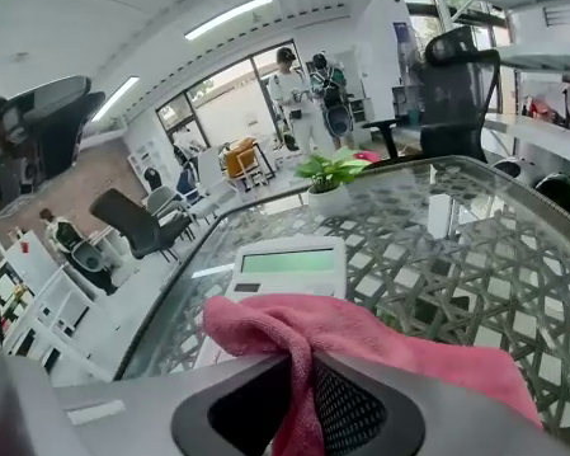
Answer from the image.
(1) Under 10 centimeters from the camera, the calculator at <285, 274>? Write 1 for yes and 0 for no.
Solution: 0
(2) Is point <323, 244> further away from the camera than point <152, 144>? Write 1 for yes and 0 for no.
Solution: 0
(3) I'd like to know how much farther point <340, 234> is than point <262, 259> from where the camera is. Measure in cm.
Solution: roughly 8.1 centimeters
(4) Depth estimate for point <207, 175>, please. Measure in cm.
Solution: roughly 190.6 centimeters
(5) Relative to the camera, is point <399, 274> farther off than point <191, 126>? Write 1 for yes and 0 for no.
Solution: 0
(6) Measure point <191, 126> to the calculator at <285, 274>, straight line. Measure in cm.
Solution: roughly 526.2 centimeters
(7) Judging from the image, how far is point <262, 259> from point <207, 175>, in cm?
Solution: roughly 196.7 centimeters
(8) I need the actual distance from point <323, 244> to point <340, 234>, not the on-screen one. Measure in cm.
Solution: roughly 12.1 centimeters
